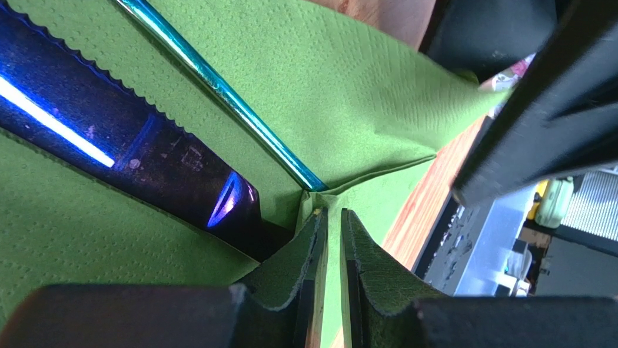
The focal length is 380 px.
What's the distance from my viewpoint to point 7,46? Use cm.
6.7 cm
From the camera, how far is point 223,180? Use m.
0.113 m
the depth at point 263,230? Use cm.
13.2 cm
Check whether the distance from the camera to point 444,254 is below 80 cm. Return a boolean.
true
